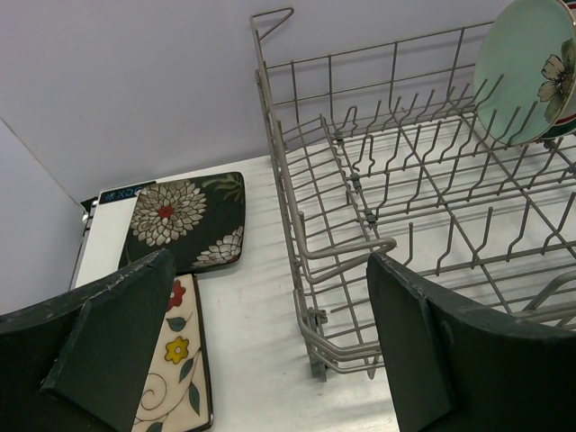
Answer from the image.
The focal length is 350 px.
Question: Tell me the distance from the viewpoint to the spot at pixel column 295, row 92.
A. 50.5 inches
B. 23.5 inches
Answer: B. 23.5 inches

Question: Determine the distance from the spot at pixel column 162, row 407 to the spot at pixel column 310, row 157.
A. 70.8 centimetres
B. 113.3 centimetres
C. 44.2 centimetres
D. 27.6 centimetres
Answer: C. 44.2 centimetres

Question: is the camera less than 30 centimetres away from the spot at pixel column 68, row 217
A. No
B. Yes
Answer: A. No

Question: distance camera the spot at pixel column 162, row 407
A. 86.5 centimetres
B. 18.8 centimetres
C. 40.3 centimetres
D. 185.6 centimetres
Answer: C. 40.3 centimetres

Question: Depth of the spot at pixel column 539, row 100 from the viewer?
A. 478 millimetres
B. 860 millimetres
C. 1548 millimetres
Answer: A. 478 millimetres

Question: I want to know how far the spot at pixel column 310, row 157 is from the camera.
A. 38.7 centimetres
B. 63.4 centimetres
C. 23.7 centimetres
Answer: B. 63.4 centimetres

